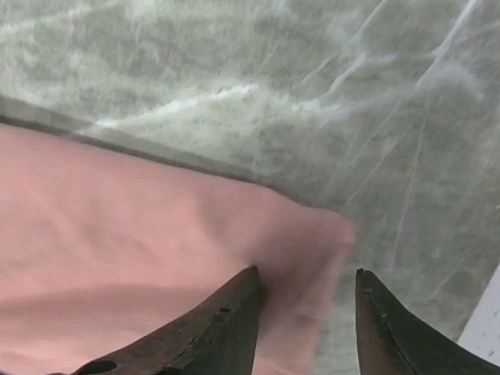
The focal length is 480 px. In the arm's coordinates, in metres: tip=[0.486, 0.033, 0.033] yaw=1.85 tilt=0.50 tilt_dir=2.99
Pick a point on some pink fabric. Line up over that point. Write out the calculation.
Pink fabric: at (66, 248)
Spot straight below the gripper: (297, 257)
Error right in the picture ≈ -0.070 m
Error up in the picture ≈ 0.012 m
Picture right, in the arm's axes = (cos(yaw), sin(yaw)) = (cos(1.85), sin(1.85)) = (-0.276, 0.961)
Picture up, in the arm's axes = (-sin(yaw), cos(yaw)) = (-0.961, -0.276)
Move = error right × picture right + error up × picture up = -0.070 × (-0.276, 0.961) + 0.012 × (-0.961, -0.276) = (0.008, -0.071) m
Goal = tip + move = (0.486, 0.033) + (0.008, -0.071) = (0.494, -0.038) m
Length of the move = √(0.008² + (-0.071)²) = 0.071 m
Lined up already (within 0.02 m)? 0.071 ≥ 0.02, so no
